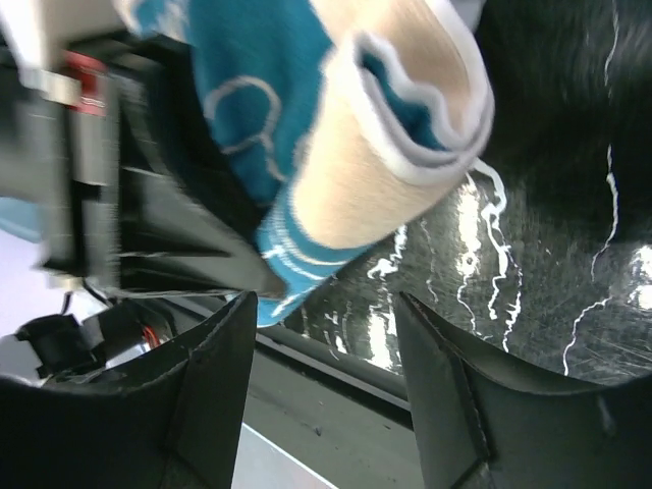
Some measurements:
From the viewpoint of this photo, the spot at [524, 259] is 18 cm away.
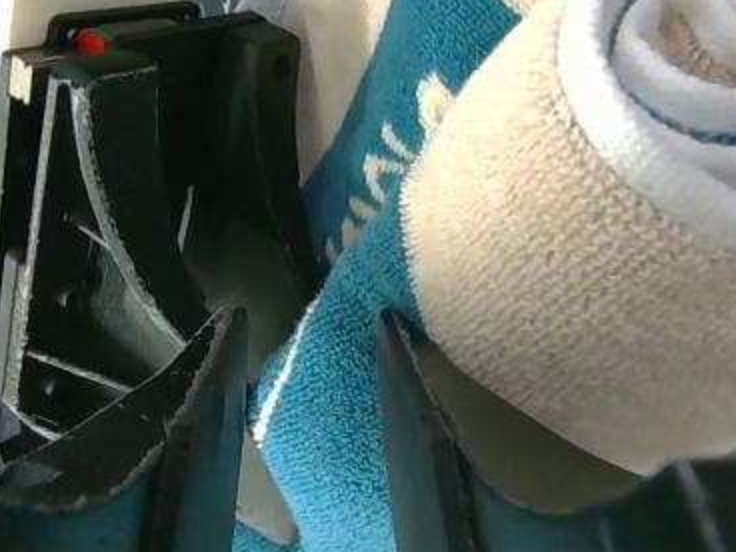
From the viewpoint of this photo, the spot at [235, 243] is 22 cm away.
